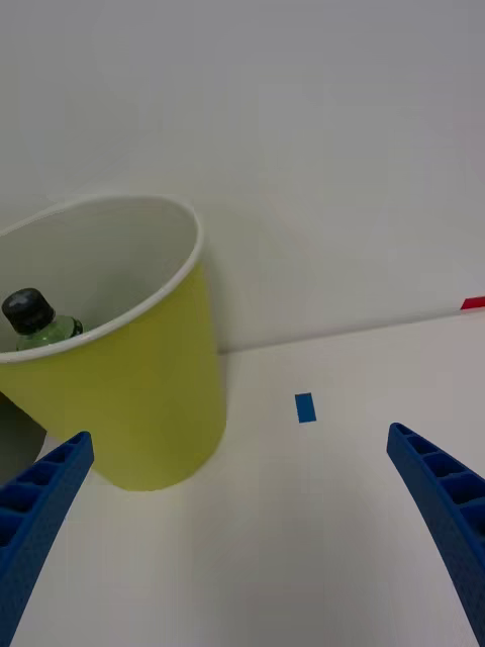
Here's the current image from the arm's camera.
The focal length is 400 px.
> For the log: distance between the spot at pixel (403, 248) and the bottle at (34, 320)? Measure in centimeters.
37.5 cm.
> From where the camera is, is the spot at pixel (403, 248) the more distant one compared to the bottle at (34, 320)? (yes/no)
Yes.
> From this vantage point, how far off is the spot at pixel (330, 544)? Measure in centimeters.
33.4 cm.
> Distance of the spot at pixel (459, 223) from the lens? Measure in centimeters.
42.3 cm.
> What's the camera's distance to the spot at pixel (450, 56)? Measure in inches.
12.4 in.
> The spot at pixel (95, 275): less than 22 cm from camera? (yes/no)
No.
